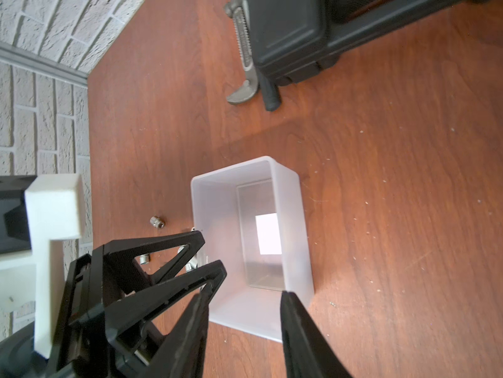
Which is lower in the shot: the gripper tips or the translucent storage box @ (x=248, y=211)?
the gripper tips
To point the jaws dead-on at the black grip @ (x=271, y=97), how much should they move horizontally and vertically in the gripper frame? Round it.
right by 3cm, up by 6cm
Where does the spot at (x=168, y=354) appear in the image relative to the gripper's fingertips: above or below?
below
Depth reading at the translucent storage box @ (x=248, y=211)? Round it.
28cm
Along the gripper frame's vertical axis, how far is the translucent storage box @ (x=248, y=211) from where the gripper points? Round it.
down by 7cm
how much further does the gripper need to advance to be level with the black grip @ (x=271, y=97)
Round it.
21cm
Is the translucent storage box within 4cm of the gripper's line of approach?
no
